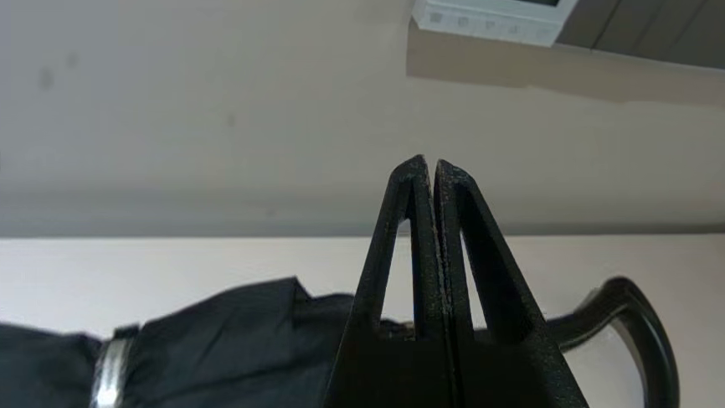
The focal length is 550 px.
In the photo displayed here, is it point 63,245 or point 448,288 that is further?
point 63,245

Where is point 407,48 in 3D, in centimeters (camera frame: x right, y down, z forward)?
(2.7, -9.2, 31.7)

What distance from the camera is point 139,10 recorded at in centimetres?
27.2

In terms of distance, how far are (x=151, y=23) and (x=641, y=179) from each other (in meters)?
0.408

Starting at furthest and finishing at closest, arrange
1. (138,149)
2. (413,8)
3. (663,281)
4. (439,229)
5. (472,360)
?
(663,281), (138,149), (413,8), (439,229), (472,360)

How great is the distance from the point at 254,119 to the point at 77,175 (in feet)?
0.385

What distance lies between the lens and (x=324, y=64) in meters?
0.316

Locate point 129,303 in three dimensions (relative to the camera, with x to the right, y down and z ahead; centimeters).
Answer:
(-13.9, 5.9, 33.1)

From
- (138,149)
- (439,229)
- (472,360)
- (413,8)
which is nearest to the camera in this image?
(472,360)

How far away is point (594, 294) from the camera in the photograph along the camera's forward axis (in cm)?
39.1

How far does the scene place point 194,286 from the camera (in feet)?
1.144

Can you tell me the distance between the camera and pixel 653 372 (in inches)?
14.83

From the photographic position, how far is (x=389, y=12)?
297mm

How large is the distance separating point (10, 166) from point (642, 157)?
459 millimetres

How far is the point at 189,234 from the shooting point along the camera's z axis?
41.0 centimetres

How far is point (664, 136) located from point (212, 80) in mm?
350

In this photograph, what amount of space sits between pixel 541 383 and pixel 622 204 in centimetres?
47.0

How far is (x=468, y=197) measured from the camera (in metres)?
0.115

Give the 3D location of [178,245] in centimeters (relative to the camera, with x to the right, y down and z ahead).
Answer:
(-12.1, 2.7, 36.5)

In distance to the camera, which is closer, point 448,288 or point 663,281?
point 448,288

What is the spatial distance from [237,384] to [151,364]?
41mm

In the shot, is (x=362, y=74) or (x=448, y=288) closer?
(x=448, y=288)

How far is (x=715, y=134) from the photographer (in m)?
0.438
